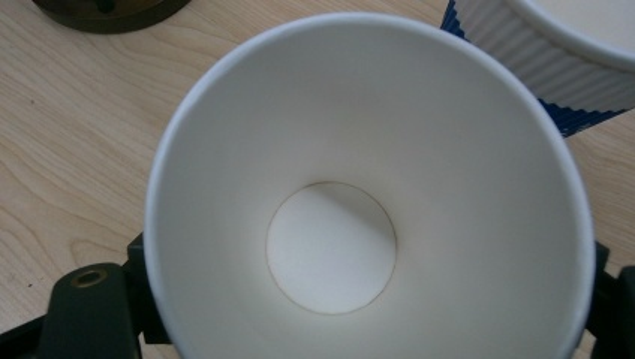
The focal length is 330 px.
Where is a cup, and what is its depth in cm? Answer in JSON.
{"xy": [367, 231], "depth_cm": 12.5}
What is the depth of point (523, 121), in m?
0.062
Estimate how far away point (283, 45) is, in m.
0.064
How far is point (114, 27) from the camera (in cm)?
17.5
